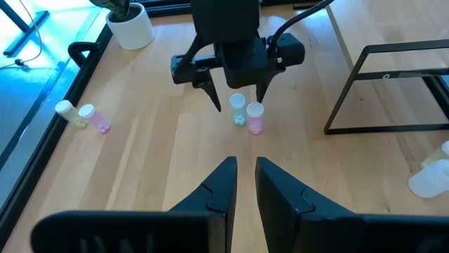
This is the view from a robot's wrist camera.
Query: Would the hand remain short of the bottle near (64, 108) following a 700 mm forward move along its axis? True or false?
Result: False
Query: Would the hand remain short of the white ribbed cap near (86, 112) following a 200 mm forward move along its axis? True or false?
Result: True
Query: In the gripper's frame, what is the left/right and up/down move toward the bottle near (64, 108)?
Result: Left 309 mm; down 51 mm
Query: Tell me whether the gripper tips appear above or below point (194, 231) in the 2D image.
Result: Above
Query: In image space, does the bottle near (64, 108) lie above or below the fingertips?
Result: Above
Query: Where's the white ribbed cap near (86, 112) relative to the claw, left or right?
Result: Left
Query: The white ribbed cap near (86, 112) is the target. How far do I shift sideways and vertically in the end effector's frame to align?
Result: Left 260 mm; down 53 mm
